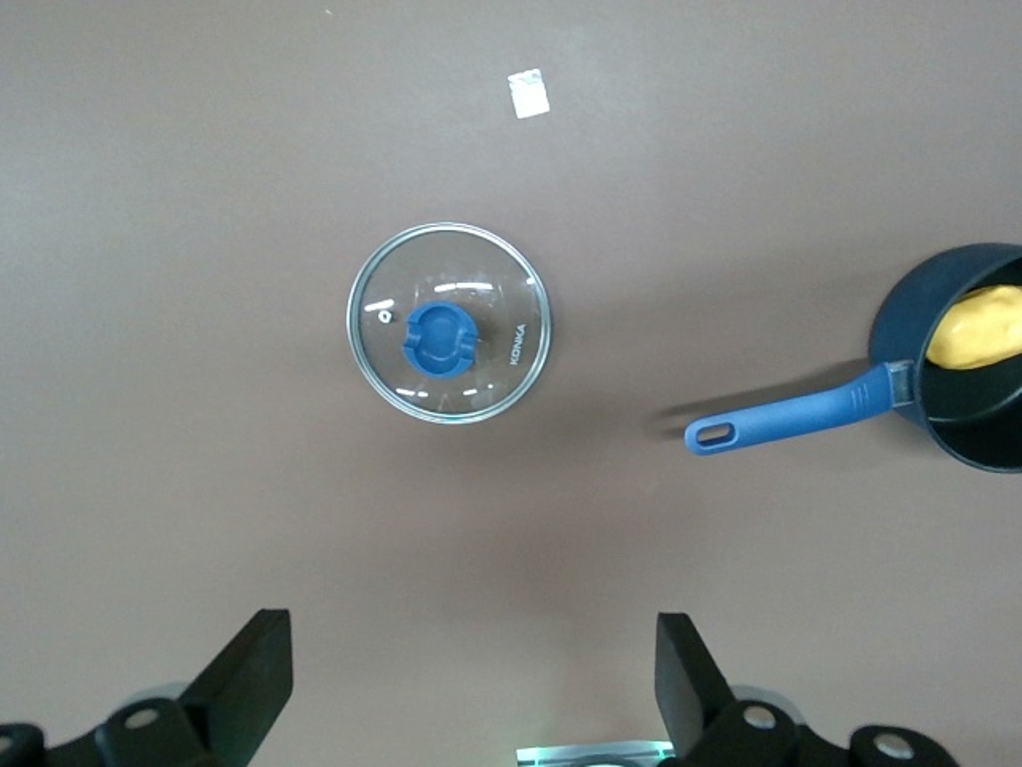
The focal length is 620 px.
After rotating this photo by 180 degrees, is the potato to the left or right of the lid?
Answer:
left
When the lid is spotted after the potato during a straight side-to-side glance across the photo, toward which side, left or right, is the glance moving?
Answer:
left
